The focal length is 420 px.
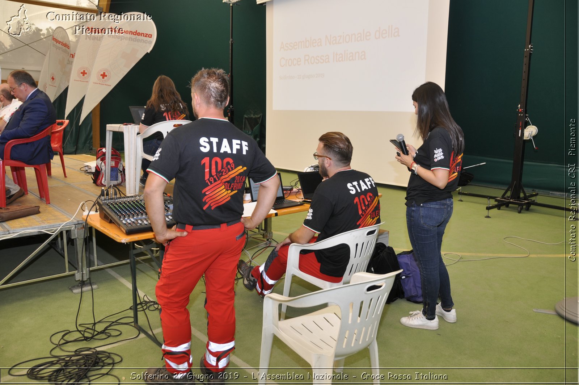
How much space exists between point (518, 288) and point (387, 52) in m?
4.41

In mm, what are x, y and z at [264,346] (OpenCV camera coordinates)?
(-104, 647, 1764)

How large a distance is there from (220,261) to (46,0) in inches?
293

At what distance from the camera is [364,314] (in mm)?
1578

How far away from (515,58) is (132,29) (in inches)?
265

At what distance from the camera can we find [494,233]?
15.1 feet

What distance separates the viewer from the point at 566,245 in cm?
419

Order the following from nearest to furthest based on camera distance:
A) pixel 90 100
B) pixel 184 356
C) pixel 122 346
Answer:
1. pixel 184 356
2. pixel 122 346
3. pixel 90 100

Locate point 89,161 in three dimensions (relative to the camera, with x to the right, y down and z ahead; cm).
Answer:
(-297, -46, 624)

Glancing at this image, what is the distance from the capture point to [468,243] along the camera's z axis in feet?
14.0

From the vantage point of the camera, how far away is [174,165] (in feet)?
5.63

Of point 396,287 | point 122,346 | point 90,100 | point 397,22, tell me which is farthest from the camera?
point 90,100

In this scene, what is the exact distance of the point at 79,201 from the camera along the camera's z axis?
3.76m

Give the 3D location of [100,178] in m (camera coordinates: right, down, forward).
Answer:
(-2.03, -0.15, 4.51)

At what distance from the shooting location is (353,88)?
7.08 m

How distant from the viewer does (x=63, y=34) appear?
9.57 metres

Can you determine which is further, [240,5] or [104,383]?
[240,5]

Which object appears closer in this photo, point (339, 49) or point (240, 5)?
point (339, 49)

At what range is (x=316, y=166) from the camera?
3.98 m

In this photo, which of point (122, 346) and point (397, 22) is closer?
point (122, 346)

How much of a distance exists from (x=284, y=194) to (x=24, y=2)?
6.38 metres

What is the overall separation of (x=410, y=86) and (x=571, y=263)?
3.49 meters

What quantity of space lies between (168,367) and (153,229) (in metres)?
0.67
